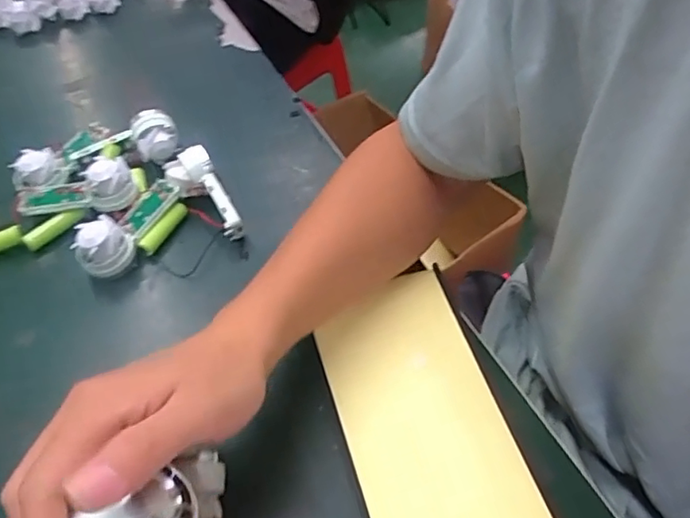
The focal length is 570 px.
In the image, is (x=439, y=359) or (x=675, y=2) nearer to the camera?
(x=675, y=2)

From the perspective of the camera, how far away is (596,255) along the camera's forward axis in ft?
1.021

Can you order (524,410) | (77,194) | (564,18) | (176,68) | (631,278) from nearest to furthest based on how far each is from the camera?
(564,18), (631,278), (524,410), (77,194), (176,68)

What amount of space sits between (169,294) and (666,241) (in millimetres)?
327

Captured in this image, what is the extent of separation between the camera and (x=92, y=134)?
0.514 metres

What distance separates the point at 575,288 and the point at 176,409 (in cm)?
23.4

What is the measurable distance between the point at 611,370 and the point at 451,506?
0.433 ft

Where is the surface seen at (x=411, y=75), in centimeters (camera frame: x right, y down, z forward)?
(22.1, -61.4, 190.3)

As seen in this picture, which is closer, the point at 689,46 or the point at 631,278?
the point at 689,46

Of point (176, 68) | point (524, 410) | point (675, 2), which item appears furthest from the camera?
point (176, 68)

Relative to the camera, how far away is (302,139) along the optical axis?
1.754ft

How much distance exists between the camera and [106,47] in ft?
2.025

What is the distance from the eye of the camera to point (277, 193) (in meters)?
0.486

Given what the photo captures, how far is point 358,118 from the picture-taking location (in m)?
1.084

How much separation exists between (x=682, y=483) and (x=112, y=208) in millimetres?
433

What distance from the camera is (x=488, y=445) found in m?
0.383

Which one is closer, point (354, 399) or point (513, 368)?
point (354, 399)

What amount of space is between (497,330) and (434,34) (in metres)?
1.351

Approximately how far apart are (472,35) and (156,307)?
28.9cm

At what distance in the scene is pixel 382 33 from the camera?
1.810m

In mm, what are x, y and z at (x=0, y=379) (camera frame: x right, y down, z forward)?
(-241, 84, 394)

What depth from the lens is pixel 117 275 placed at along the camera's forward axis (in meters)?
0.435

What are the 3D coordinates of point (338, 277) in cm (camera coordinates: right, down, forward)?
(-0.5, 1.2, 36.8)
